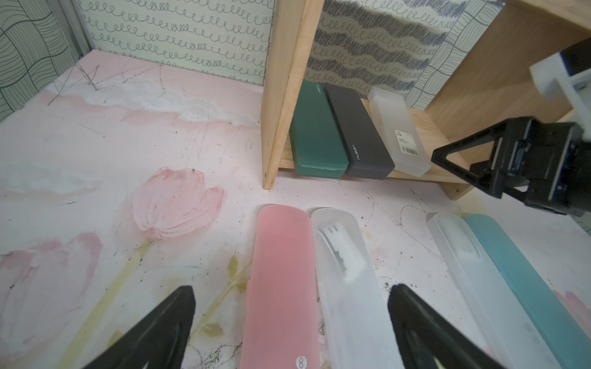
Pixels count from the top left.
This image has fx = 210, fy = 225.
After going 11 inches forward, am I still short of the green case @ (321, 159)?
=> no
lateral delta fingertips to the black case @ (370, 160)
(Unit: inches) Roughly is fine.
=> Just about 4 inches right.
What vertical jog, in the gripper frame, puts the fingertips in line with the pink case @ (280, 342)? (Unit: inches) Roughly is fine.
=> The TCP, moving up or down in gripper coordinates to center on the pink case @ (280, 342), needs to go 5 inches down.
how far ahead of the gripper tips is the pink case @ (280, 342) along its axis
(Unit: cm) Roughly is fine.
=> About 5 centimetres.
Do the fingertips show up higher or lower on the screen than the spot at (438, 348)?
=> In the camera image, the fingertips appear higher than the spot at (438, 348).
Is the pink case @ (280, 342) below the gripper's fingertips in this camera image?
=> Yes.
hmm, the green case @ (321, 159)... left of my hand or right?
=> Right, as far as I can tell.
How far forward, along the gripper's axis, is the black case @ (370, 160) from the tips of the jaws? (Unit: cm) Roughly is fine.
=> It's 20 centimetres.
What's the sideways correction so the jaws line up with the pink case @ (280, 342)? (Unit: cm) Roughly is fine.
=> Roughly 1 centimetre left for the pink case @ (280, 342).
